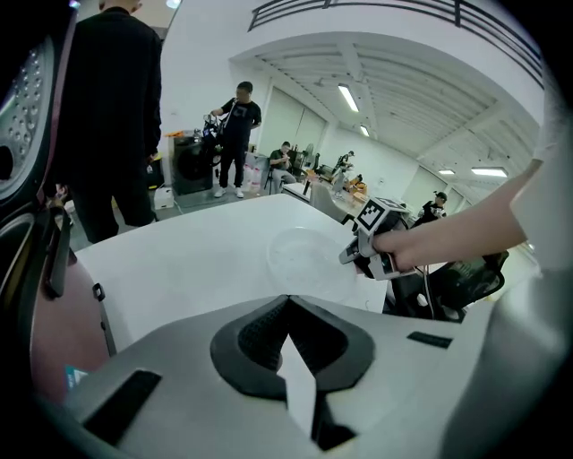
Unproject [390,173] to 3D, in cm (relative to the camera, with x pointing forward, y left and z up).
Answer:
(418.7, -391.3, 212.5)

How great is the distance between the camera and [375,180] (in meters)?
4.566

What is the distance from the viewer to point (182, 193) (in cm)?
171.9

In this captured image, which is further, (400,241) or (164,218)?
(164,218)

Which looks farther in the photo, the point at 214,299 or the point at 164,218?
the point at 164,218

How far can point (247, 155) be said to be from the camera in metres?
2.701

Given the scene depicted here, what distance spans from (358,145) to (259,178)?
14.401 ft

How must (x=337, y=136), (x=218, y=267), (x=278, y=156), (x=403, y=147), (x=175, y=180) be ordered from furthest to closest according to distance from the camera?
(x=337, y=136), (x=403, y=147), (x=278, y=156), (x=175, y=180), (x=218, y=267)

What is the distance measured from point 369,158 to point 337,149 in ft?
4.352

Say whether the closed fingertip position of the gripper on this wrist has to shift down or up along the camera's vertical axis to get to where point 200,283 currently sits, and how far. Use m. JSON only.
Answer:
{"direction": "down", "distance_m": 0.053}

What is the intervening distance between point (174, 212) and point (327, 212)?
1789 mm

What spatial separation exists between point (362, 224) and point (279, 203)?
399 millimetres

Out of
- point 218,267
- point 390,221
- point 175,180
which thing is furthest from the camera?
point 175,180

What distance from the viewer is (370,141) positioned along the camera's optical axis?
4.146 meters

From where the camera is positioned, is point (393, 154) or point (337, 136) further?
point (337, 136)

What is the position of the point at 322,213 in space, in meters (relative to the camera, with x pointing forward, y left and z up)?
(0.628, -0.166, 0.074)

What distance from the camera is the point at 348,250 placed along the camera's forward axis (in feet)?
0.973

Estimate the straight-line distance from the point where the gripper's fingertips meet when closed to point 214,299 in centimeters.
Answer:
18.9

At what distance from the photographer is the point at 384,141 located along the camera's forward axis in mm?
3928

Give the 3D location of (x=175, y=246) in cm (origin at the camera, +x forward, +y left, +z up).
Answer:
(26.9, 27.0, -4.3)

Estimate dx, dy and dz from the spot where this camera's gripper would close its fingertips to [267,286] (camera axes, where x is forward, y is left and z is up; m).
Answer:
(0.154, 0.051, -0.065)

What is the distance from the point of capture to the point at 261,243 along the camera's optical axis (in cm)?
36.5

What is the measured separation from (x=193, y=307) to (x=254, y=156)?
3.103 meters

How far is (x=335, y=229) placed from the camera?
21.06 inches

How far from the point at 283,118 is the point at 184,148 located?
112.55 inches

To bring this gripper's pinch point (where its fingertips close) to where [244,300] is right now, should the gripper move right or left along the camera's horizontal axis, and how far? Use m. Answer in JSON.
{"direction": "left", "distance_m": 0.088}

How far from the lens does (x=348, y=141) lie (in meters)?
4.531
